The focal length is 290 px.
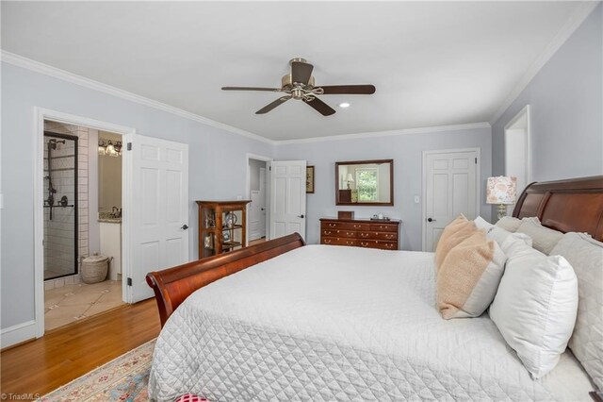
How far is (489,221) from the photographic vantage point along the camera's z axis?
14.8ft

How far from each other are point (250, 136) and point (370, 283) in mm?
4161

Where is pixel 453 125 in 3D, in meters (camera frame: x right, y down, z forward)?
(2.45, -1.22, 4.68)

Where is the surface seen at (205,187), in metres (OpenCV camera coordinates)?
(-1.46, -0.21, 4.44)

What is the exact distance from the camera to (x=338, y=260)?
2404 millimetres

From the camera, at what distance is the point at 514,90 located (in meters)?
3.11

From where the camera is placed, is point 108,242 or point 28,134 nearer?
point 28,134

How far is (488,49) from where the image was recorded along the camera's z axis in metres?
2.29

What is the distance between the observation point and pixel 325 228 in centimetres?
527

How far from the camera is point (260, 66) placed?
2566mm

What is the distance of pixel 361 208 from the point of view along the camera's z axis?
17.7ft

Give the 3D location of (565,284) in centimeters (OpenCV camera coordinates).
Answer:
(89, 28, 98)

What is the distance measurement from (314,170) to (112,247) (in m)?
3.63

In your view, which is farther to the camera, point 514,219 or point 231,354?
point 514,219

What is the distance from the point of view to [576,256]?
1.15 metres

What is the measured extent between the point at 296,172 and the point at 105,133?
3273 millimetres

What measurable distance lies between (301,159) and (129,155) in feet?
10.6

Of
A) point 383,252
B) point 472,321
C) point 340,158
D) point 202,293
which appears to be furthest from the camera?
point 340,158

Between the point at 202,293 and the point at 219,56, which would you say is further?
the point at 219,56

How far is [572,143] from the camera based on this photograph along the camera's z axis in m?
1.96

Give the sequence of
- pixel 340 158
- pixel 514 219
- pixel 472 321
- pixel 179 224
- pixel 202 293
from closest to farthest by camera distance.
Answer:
pixel 472 321
pixel 202 293
pixel 514 219
pixel 179 224
pixel 340 158

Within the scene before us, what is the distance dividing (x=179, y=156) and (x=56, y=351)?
7.83ft

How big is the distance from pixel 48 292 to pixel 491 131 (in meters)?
6.62
